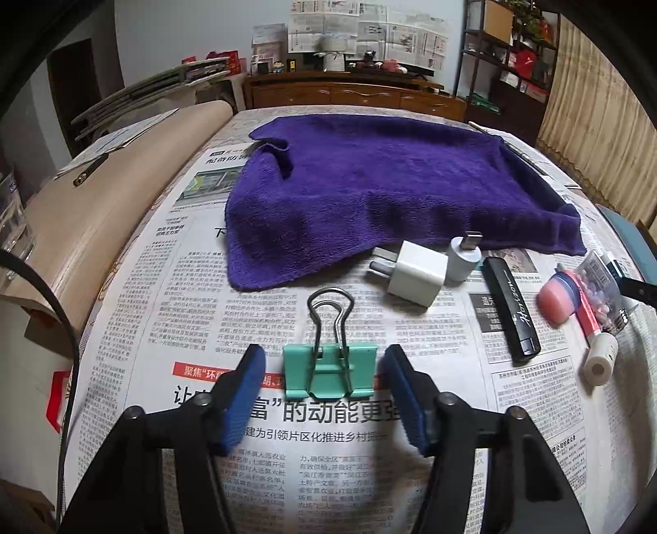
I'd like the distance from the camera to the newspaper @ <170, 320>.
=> around 13.6cm
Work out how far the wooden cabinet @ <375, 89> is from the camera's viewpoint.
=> around 149.9cm
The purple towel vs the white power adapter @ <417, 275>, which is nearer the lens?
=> the white power adapter
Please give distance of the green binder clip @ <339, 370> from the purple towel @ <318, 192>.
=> around 15.4cm
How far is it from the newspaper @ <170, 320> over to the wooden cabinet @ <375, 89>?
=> around 212.7cm
